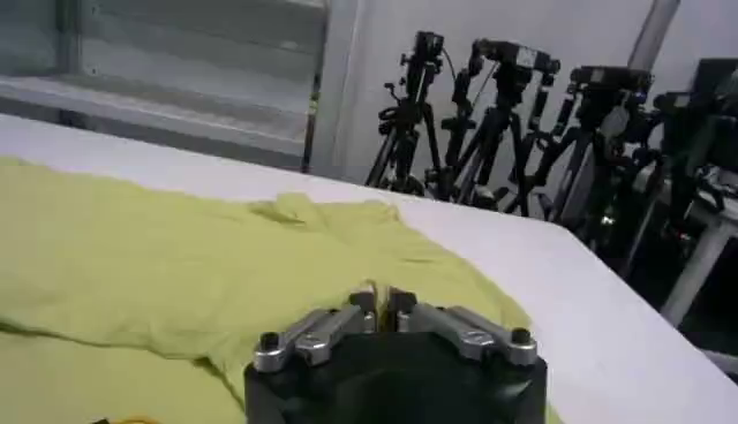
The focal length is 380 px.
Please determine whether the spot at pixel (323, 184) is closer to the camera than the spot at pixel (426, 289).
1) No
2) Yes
1
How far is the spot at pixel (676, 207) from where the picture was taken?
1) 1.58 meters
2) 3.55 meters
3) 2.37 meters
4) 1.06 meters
4
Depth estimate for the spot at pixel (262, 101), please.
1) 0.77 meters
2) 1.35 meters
2
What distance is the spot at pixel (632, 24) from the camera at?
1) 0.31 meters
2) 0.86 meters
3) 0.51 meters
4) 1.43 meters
4
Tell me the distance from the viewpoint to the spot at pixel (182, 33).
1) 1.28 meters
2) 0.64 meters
1
